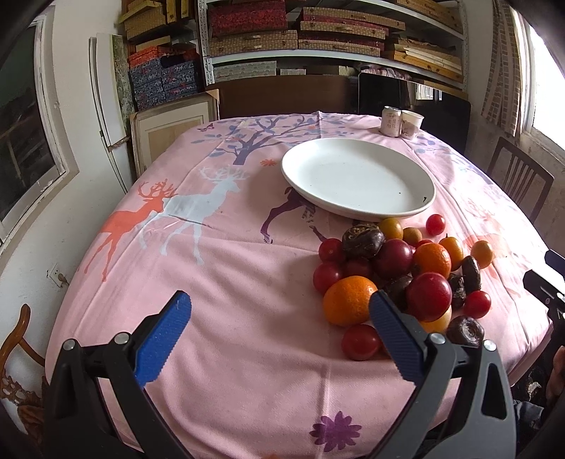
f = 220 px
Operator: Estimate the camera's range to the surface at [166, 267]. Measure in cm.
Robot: 22.4 cm
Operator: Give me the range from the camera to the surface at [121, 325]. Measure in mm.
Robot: 159 mm
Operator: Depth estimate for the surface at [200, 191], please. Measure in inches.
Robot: 13.5 in
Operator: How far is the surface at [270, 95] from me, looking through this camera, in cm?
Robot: 114.5 cm
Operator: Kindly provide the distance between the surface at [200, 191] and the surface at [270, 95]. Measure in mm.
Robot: 1114 mm
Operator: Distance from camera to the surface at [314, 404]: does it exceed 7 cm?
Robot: yes
